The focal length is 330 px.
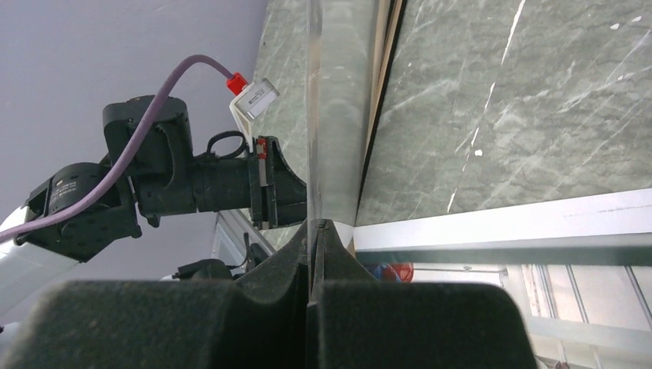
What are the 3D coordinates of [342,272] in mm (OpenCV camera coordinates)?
(3, 23, 85)

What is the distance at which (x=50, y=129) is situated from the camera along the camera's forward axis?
54.4 centimetres

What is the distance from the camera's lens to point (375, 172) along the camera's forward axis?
1.279ft

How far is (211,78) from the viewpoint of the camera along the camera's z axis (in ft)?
2.141

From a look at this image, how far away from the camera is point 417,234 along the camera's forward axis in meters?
0.334

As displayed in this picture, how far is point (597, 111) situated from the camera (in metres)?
0.226

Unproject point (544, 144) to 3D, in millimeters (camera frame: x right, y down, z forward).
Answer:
(161, -29, 251)

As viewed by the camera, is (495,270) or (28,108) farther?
(28,108)

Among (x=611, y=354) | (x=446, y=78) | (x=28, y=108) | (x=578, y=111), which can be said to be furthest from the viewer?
(x=28, y=108)

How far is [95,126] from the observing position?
0.576 metres

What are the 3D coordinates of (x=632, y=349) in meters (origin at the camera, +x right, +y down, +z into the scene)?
(0.184, 0.102, 0.203)

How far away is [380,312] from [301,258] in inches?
2.56

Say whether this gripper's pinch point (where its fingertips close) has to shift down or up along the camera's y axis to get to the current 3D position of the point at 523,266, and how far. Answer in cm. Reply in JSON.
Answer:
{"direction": "down", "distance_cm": 4.5}

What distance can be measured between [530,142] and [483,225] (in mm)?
76

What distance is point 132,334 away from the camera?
3.0cm

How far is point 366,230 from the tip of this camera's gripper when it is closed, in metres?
0.250

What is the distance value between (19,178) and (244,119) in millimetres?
481

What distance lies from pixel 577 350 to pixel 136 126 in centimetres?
37.1

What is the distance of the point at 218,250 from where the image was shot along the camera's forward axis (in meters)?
0.763

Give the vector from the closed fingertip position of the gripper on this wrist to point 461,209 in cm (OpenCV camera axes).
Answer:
(12.3, 0.5, 15.3)

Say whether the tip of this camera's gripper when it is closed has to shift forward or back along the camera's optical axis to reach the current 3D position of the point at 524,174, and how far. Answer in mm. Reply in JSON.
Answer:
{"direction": "forward", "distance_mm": 112}

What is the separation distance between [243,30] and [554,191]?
61.5 centimetres

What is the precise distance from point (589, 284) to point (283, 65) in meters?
0.516

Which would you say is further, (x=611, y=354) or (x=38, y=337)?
(x=611, y=354)

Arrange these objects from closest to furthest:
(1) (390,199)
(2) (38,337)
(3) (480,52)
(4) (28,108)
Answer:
(2) (38,337)
(3) (480,52)
(1) (390,199)
(4) (28,108)

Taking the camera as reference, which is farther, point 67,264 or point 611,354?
point 67,264

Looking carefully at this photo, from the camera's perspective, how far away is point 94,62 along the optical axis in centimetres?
54.7
